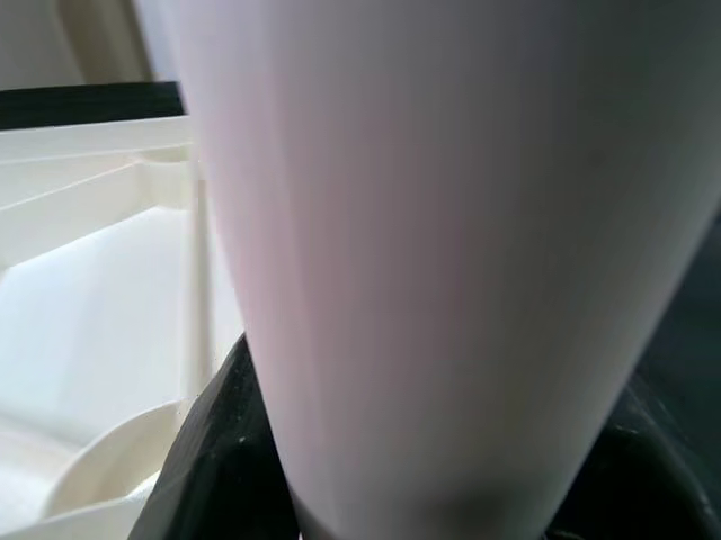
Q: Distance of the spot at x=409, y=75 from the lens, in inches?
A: 1.5 inches.
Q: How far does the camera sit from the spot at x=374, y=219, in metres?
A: 0.044 metres.
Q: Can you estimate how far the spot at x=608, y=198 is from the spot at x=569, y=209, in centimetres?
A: 0.4 centimetres.
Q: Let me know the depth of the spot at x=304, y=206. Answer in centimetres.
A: 4.6 centimetres.
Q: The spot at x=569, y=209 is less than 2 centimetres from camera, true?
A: No.
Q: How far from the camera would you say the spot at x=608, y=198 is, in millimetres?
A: 43 millimetres.
